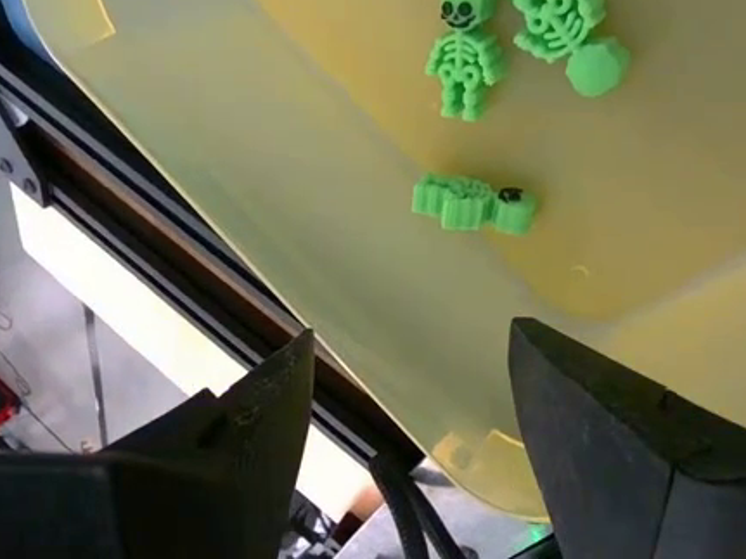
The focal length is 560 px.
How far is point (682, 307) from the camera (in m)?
0.151
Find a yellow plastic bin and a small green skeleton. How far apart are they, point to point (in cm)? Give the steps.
Yellow plastic bin: pixel (703, 257), depth ~ 14.6 cm
Small green skeleton: pixel (466, 64), depth ~ 14.4 cm
Difference across the image ~ 8.0 cm
Depth difference = 14.6 - 14.4 = 0.2 cm
Straight-line distance = sqrt(difference across the image**2 + depth difference**2) = sqrt(8.0**2 + 0.2**2) = 8.0 cm
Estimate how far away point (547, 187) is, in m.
0.161
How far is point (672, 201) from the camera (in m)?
0.143
